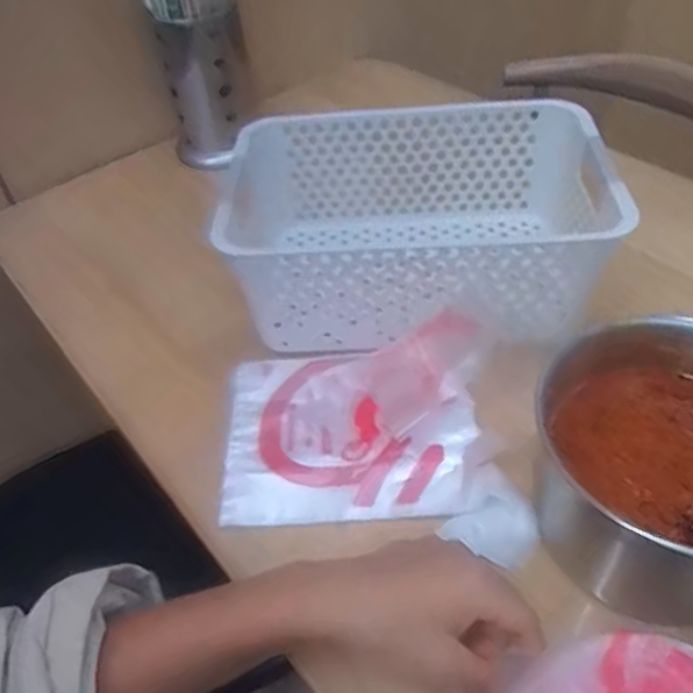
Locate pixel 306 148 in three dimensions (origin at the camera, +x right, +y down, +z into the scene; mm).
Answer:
(-37, -185, 606)

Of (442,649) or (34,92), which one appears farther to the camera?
(34,92)

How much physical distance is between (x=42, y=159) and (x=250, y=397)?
58.5 centimetres

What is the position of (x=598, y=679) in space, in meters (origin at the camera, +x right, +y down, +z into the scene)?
(0.111, 0.146, 0.286)

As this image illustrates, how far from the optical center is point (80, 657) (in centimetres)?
30.8

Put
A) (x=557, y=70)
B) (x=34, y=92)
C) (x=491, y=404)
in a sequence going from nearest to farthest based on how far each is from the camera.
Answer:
1. (x=491, y=404)
2. (x=34, y=92)
3. (x=557, y=70)

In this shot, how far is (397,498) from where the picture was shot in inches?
17.35

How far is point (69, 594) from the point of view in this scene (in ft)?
1.08

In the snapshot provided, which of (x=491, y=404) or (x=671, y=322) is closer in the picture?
(x=671, y=322)

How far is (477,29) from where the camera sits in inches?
38.67

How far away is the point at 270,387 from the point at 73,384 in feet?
1.36

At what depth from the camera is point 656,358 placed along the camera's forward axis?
0.43 metres

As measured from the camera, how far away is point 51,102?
2.563ft

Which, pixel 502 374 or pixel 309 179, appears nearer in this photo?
pixel 502 374

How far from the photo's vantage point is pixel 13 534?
82.5 cm

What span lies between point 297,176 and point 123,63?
326mm

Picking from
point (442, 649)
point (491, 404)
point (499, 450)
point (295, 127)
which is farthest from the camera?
point (295, 127)

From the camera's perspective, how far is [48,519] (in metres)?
0.84

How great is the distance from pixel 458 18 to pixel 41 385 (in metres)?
0.78

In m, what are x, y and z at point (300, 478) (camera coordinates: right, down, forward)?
(-0.032, 0.092, 0.456)

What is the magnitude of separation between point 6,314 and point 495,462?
0.55 m

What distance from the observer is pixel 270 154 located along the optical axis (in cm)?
59.7

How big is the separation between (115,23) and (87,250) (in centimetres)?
25.2
